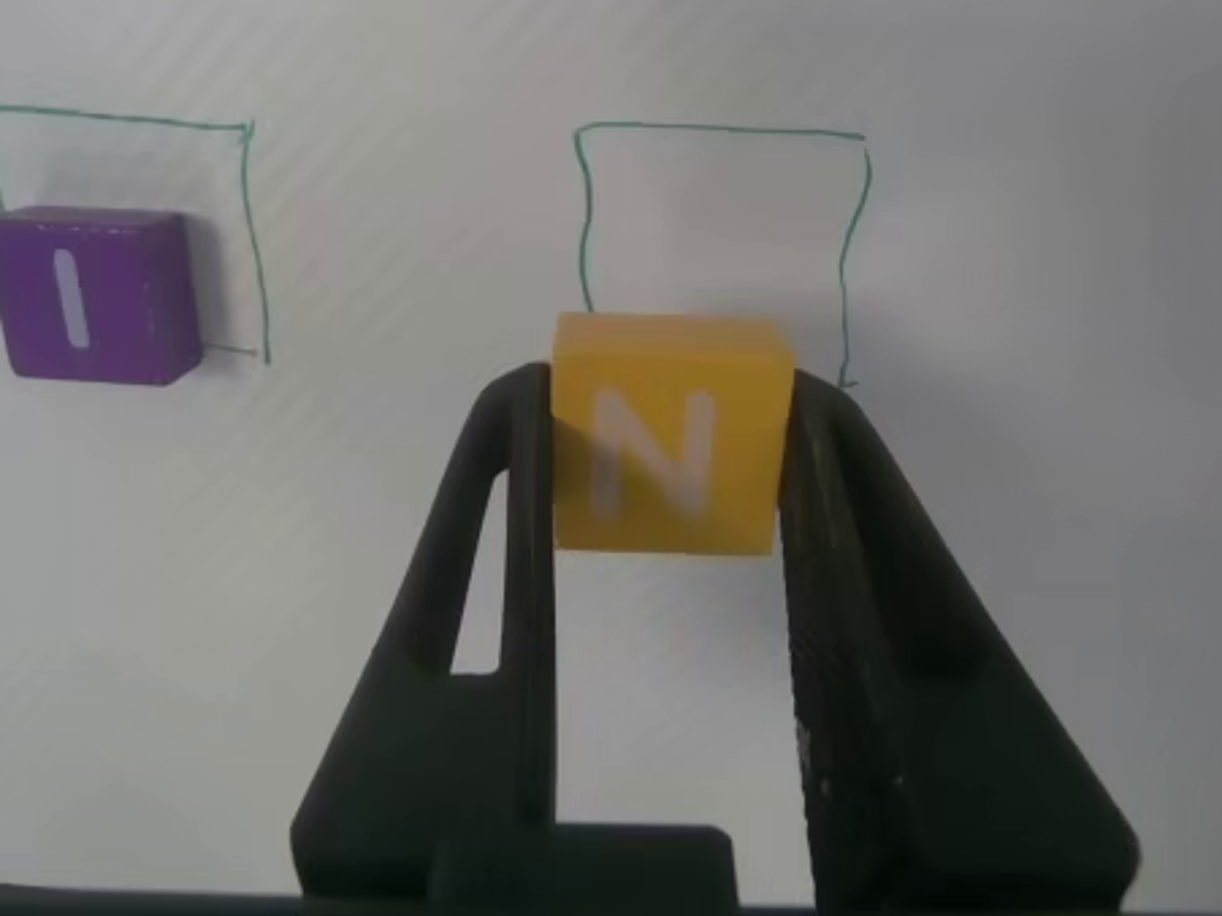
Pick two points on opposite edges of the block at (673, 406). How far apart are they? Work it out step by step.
Actual span ~ 3.3 cm
Opposite edges: (673, 315), (673, 551)
Span in the image = 551 - 315 = 236 px
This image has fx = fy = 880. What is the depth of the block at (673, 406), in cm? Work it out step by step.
Depth = focal length * actual span / span in the image = 880 * 3.3 / 236 = 12.3 cm
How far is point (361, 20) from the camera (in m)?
0.15
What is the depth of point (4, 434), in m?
0.18
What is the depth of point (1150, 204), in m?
0.15
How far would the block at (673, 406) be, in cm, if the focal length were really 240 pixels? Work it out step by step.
Depth = focal length * actual span / span in the image = 240 * 3.3 / 236 = 3.4 cm
